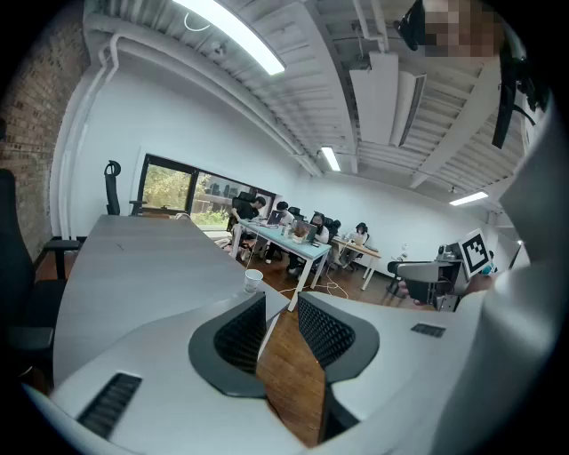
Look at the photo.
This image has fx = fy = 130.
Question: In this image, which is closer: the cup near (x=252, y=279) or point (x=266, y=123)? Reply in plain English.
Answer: That would be the cup near (x=252, y=279).

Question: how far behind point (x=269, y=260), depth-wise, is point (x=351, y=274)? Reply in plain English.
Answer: Just about 0.61 metres.

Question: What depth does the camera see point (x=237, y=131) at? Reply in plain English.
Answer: Maybe 2.24 metres.

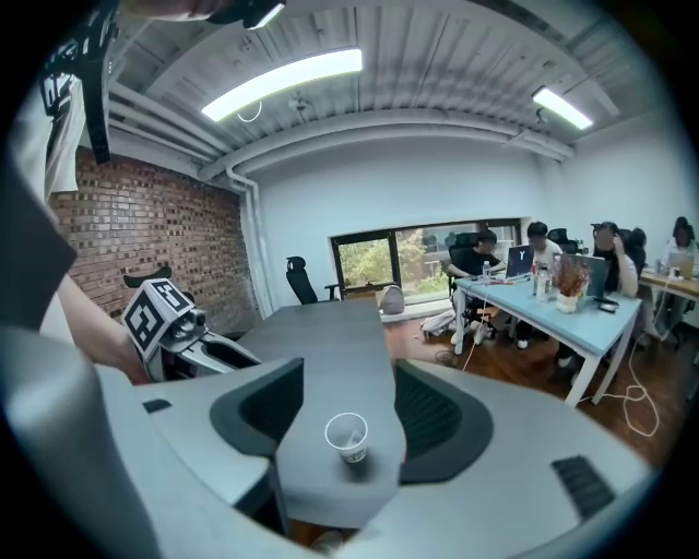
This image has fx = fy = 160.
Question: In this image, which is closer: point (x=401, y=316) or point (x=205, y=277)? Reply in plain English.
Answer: That would be point (x=205, y=277).

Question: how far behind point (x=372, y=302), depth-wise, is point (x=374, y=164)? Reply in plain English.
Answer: Just about 0.90 metres.

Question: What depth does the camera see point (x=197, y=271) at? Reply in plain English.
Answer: Maybe 1.44 metres.

